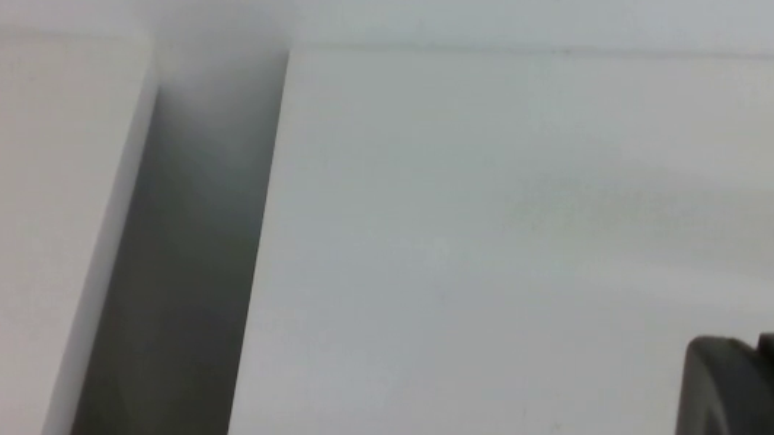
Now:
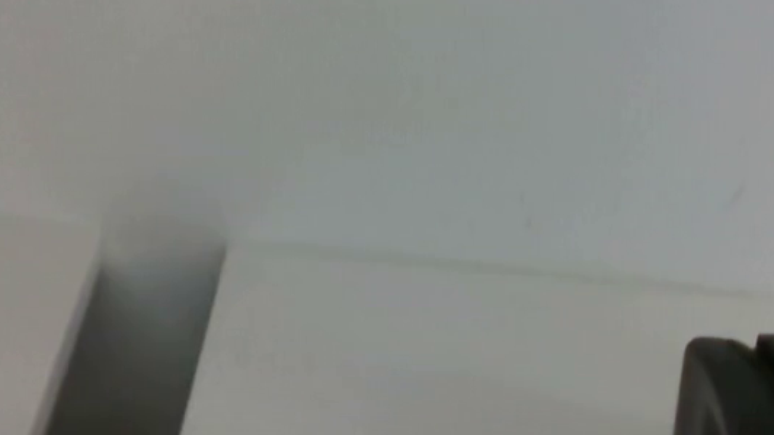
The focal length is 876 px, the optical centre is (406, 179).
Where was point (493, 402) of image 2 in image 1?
[601, 155]
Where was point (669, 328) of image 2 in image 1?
out of view
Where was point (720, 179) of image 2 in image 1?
out of view
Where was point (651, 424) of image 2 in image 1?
out of view
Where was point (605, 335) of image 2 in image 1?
[721, 89]
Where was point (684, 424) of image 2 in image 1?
on the gripper
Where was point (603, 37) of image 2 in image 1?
out of view
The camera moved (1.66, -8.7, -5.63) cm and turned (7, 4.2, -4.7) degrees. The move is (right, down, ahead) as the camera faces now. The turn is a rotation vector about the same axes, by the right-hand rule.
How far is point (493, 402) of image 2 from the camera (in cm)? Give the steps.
Match in image 1: (601, 155)
Lens distortion: small
Corrected for the turn = (601, 155) rotated by (-7, -4.2, 4.7) degrees = (532, 275)
Parallax in y = 275 - 402 = -127 px
Pixels from centre = 275 - 179 = 96 px
Depth = (focal length * move down - pixels from centre * move ahead) / parallax = (876 * (-8.7) - 96 * (-5.63)) / (-127) = (-7621.2 - (-540.48)) / (-127) = -7080.72 / (-127) = 55.8 cm
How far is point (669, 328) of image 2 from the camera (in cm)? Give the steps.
Match in image 1: out of view, so can't triangulate
Depth ~ 67.1 cm
